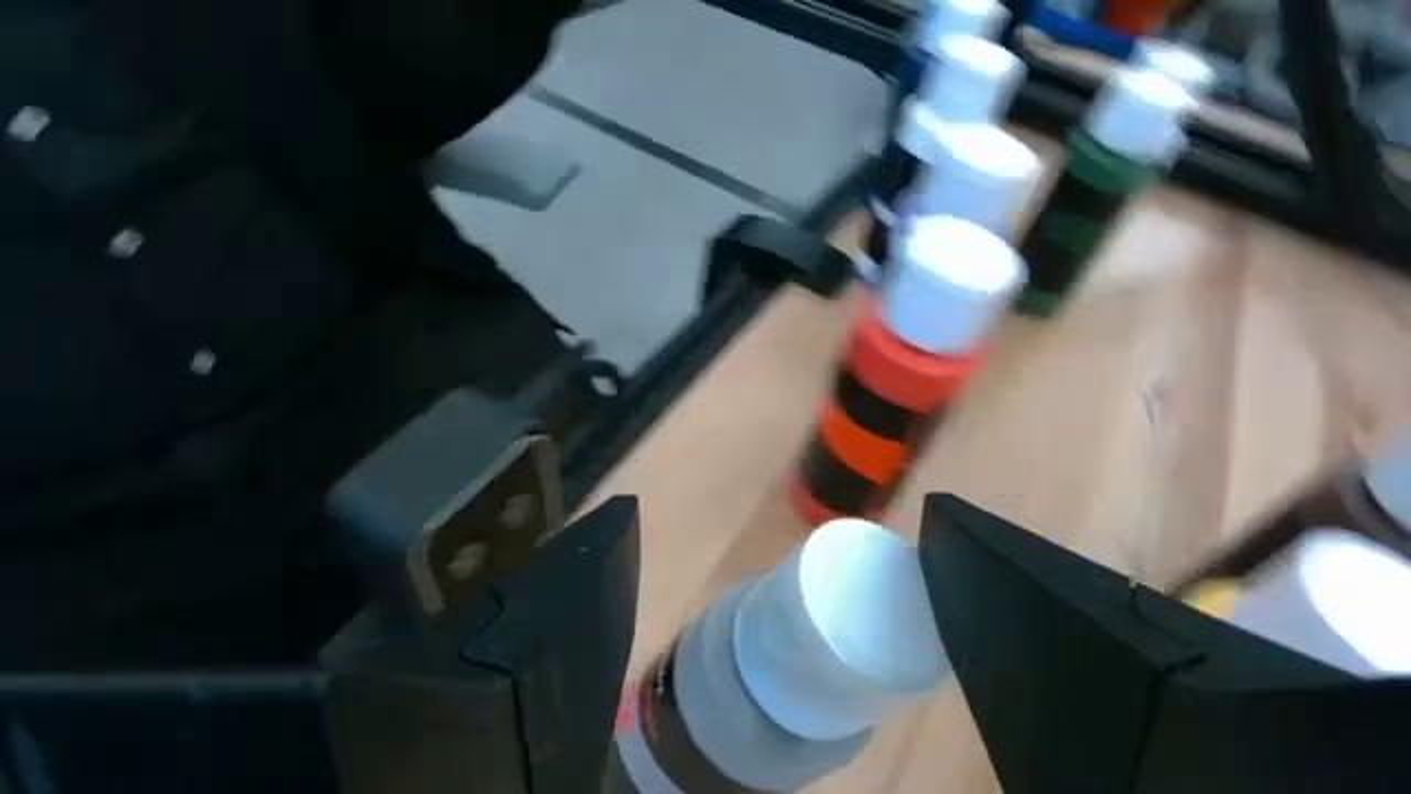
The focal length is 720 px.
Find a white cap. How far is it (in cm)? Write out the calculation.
Position in the image: (957, 274)
Opposite edges: (916, 345), (979, 226)
Size in the image = √((979 - 916)² + (345 - 226)²) = 135 px
True size ≈ 2.9 cm
Distance from the camera = focal length × true size / size in the image = 720 × 2.9 / 135 = 15.5 cm
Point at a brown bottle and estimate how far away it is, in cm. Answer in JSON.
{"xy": [1359, 499], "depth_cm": 15.9}
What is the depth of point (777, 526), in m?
0.217
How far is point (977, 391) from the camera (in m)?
0.268
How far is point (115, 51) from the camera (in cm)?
37.4
